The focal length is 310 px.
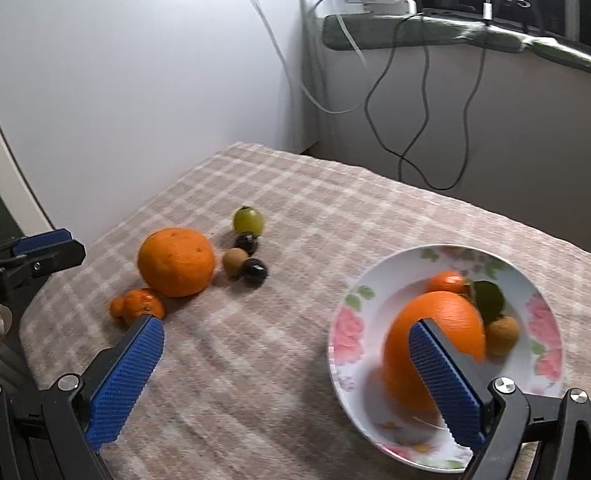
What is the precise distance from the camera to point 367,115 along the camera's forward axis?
619 millimetres

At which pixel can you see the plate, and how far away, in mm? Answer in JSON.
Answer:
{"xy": [352, 332], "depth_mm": 206}

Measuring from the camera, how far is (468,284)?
200mm

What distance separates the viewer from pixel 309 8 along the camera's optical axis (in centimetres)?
55.3

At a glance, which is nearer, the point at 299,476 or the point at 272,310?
the point at 299,476

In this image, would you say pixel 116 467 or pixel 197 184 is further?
pixel 197 184

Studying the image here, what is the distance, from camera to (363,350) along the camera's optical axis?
0.656ft

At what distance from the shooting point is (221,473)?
0.16 meters

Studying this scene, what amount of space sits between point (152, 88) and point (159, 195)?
0.549 feet

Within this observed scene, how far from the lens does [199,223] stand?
36.5cm

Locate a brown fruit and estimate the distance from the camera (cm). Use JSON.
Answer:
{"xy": [235, 261], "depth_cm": 28.9}

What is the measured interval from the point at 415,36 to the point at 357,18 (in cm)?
13.3

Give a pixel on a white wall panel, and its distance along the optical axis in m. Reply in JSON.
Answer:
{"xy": [122, 67], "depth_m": 0.333}

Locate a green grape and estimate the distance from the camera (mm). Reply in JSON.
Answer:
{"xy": [248, 219], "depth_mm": 323}

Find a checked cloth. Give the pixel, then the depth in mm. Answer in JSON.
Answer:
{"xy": [272, 427], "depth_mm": 181}

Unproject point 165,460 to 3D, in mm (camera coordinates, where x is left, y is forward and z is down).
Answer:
(90, 163, 157)

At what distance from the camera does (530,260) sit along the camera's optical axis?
0.25 meters

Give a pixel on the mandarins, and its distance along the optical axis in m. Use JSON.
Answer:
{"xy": [137, 305], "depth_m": 0.239}

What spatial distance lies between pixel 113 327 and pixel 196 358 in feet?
0.34

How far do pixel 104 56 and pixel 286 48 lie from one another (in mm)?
393

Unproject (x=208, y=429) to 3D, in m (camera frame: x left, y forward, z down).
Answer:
(0.060, 0.182, 0.135)

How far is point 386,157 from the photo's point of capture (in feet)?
2.14
